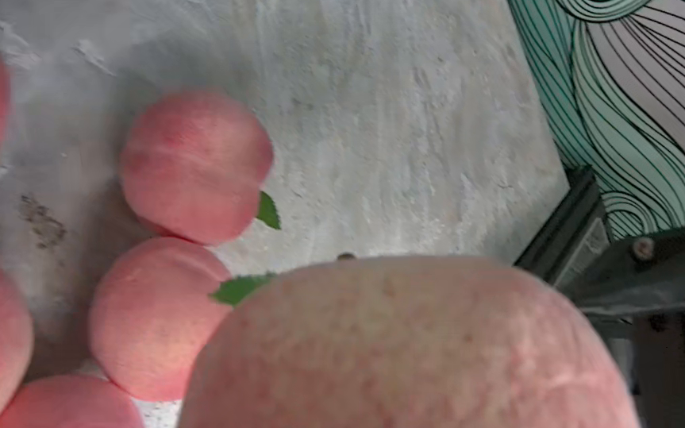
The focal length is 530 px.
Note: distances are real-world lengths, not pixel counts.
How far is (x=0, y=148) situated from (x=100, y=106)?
0.053 meters

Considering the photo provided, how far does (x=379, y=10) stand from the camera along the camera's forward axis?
0.466m

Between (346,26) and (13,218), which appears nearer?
(13,218)

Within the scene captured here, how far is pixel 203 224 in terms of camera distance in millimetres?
291

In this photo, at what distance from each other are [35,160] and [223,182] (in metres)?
0.101

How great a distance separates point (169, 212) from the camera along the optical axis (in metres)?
0.286

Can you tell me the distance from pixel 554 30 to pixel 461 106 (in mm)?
220

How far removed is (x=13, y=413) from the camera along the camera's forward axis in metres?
0.243

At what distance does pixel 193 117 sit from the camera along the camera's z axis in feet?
0.920

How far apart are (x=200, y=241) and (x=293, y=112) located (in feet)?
0.453

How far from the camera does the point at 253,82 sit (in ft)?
1.254

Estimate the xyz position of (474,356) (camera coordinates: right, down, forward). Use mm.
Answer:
(17, 16, 65)

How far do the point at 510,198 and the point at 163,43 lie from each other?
389 millimetres

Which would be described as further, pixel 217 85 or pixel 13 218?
pixel 217 85

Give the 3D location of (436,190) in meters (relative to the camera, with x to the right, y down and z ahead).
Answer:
(0.091, -0.021, 0.496)

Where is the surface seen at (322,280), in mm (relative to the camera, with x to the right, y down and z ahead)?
(-2, 8, 74)

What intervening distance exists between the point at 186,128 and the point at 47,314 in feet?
0.387

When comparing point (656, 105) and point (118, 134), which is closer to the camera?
point (118, 134)

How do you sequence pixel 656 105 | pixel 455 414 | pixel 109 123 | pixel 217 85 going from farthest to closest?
pixel 656 105, pixel 217 85, pixel 109 123, pixel 455 414

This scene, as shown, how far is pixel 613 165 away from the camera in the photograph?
68.6 centimetres

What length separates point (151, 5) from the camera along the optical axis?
342mm

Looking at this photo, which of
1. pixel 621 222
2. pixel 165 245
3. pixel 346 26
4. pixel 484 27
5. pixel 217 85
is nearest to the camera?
pixel 165 245

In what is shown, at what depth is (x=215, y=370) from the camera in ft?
0.235
